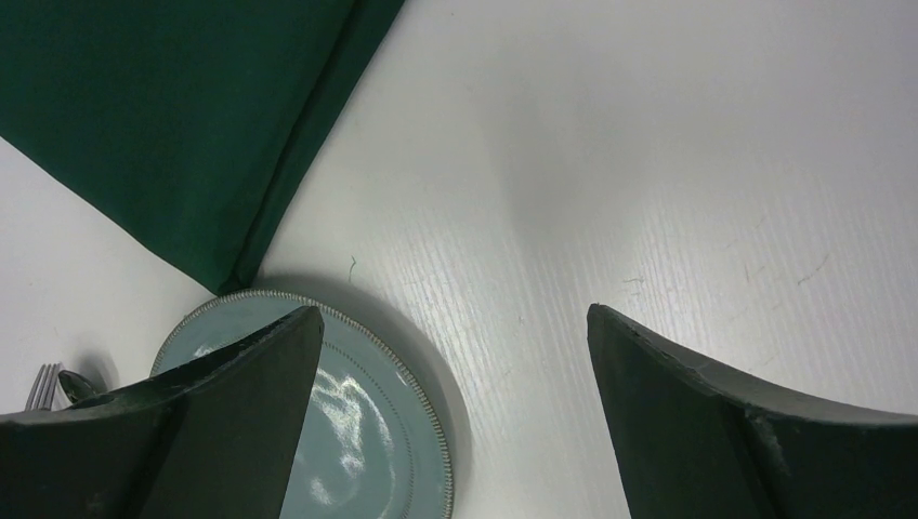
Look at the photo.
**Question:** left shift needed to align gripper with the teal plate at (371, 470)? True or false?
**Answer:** true

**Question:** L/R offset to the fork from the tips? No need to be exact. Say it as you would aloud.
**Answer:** left: thirty-two centimetres

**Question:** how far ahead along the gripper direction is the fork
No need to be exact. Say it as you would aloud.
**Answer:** seven centimetres

